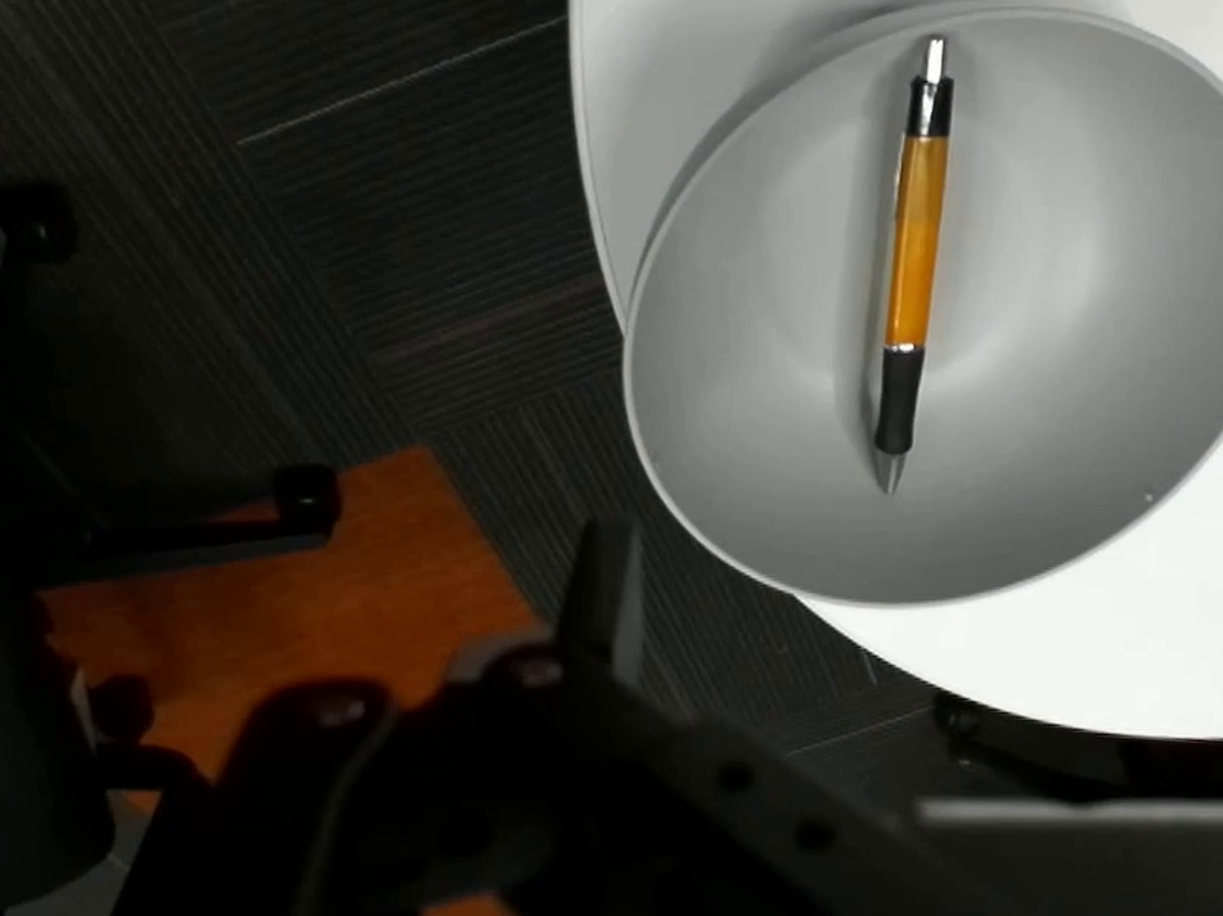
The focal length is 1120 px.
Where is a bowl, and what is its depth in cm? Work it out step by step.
Pixel: (1118, 225)
Edge pixels: (786, 88), (1127, 527)
Size in pixels = sqrt((1127 - 786)^2 + (527 - 88)^2) = 556 px
Real size ≈ 16.0 cm
Depth = focal length * real size / size in pixels = 1120 * 16.0 / 556 = 32.2 cm
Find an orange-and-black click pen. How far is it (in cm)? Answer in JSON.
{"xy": [926, 137], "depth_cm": 30.0}
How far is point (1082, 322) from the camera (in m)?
0.348
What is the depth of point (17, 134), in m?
1.006
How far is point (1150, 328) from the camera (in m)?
0.330
